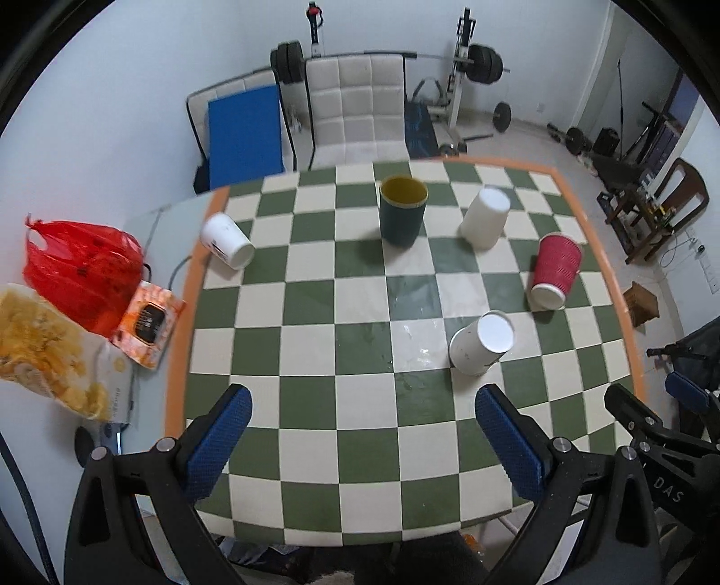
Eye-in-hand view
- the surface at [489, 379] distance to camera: 0.37m
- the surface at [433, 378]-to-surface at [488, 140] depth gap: 1.48m
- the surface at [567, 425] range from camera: 0.32m
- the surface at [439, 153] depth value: 1.49m
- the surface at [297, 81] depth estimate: 1.31m
